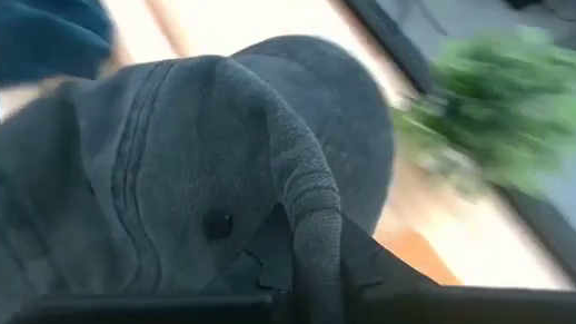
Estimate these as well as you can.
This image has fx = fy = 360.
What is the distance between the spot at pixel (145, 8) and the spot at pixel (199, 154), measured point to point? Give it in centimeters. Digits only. 38.2
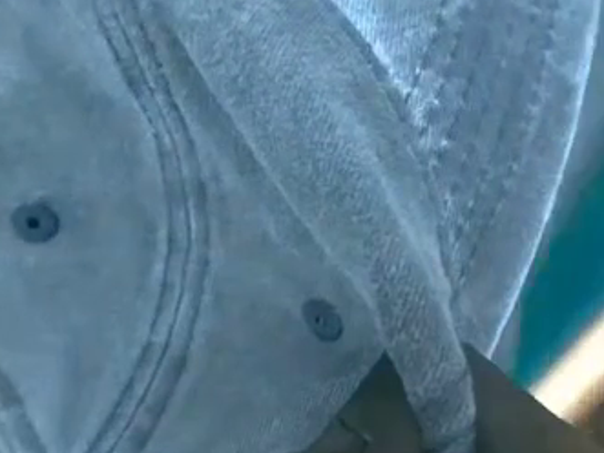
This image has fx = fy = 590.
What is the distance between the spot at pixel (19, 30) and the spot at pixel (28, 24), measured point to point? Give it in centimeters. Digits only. 0.2
